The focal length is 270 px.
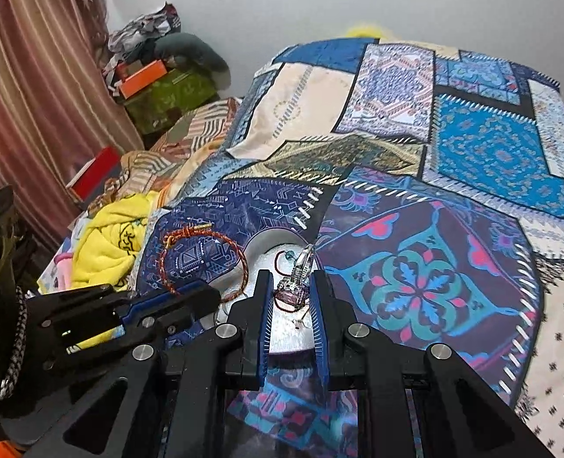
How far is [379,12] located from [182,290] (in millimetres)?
1338

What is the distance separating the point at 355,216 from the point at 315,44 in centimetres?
57.4

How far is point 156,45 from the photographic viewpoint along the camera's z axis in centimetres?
112.8

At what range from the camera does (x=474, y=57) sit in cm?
41.1

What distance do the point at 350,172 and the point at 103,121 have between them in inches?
70.50

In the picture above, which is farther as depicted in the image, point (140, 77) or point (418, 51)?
point (140, 77)

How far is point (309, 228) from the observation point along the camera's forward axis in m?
0.229

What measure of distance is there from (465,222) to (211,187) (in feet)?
0.922

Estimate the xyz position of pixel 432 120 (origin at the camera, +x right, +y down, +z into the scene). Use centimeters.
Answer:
(26.4, -18.7, 39.1)

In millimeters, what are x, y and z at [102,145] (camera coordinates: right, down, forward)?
(-1199, -536, 1440)

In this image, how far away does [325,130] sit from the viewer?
0.448m

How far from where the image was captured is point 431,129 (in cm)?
38.7

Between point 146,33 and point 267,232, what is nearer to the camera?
point 267,232

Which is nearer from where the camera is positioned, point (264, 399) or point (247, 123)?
point (264, 399)

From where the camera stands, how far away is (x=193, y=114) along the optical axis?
1024mm

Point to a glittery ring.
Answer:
(293, 289)

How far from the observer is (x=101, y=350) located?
90mm

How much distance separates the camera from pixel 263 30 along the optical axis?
3.827 feet
